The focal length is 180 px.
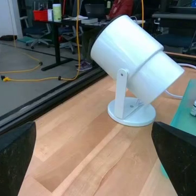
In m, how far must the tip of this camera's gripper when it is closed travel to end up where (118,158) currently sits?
0.202

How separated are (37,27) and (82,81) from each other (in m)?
3.732

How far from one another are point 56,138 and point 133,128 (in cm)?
15.4

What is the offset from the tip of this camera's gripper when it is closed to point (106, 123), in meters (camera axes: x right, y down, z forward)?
(0.018, 0.034, 0.262)

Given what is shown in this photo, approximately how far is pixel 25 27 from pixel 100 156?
14.746 ft

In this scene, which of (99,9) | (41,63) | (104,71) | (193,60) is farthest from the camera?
(41,63)

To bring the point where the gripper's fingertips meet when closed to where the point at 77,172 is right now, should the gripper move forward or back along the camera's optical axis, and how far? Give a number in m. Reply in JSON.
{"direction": "forward", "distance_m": 0.154}

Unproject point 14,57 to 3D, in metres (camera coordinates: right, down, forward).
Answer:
(-1.595, -0.780, 3.238)

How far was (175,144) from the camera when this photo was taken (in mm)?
88

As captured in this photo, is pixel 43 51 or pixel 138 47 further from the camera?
pixel 43 51

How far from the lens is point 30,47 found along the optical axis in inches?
150.05

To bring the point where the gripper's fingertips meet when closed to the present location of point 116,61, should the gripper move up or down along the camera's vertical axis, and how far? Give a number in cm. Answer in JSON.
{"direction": "up", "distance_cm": 8.6}

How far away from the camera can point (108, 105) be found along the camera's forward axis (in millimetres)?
416

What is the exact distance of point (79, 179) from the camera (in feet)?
0.829

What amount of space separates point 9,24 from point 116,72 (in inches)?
174.90

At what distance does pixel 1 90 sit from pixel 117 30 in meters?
2.259

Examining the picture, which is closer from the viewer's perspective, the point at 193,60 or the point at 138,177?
the point at 138,177

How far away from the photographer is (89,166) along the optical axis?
273 millimetres

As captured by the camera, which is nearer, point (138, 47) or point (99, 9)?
point (138, 47)

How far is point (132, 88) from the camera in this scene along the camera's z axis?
33.2 centimetres

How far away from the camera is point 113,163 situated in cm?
28.3

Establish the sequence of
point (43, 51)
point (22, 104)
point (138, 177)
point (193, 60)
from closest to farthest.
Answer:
point (138, 177)
point (193, 60)
point (22, 104)
point (43, 51)

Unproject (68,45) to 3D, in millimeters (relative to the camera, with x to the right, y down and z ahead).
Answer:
(-574, -1027, 3417)

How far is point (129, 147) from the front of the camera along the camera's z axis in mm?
316

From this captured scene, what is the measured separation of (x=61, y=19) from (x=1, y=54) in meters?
1.936

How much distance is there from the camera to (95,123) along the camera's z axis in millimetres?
369

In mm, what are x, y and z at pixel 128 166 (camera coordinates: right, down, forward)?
(47, 107, 280)
